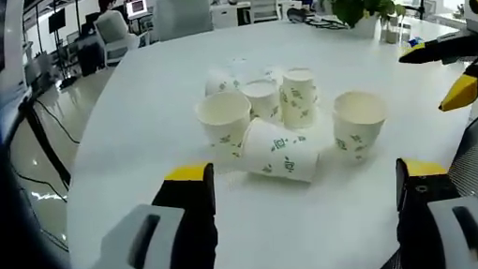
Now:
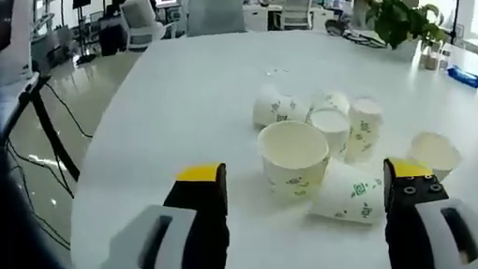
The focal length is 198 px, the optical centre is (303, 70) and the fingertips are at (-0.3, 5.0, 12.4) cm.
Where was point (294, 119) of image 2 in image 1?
[228, 90]
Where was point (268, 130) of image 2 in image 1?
[205, 100]
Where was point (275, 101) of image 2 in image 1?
[221, 82]
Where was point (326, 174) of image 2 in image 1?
[249, 131]
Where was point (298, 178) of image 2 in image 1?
[227, 136]
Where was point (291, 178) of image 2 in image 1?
[222, 136]
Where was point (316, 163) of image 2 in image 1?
[237, 120]
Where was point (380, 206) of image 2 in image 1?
[305, 162]
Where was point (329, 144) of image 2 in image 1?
[253, 106]
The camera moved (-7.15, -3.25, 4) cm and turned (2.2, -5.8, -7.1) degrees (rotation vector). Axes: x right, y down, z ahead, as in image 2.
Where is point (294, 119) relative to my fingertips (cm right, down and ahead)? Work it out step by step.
In image 1: (228, 90)
Lens distortion: too large to triangulate
Depth ≈ 30.6 cm
Right of the camera = (x - centre x) · depth / focal length = (294 - 303) · 30.6 / 198 = -1.4 cm
Down from the camera = (y - centre y) · depth / focal length = (119 - 70) · 30.6 / 198 = 7.6 cm
From the fingertips = (right, down, depth) - fingertips = (-1.4, 7.6, 30.6) - (-0.3, 5.0, 12.4) = (-1.1, 2.6, 18.2) cm
Would closing now pinch that exact spot? no
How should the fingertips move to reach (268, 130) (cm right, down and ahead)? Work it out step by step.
In image 1: (205, 100)
Lens distortion: too large to triangulate
Depth ≈ 21.4 cm
Right of the camera ≈ -3.9 cm
Down from the camera ≈ 6.7 cm
From the fingertips = (right, down, depth) - fingertips = (-3.9, 6.7, 21.4) - (-0.3, 5.0, 12.4) = (-3.6, 1.7, 9.0) cm
Would closing now pinch that exact spot? no
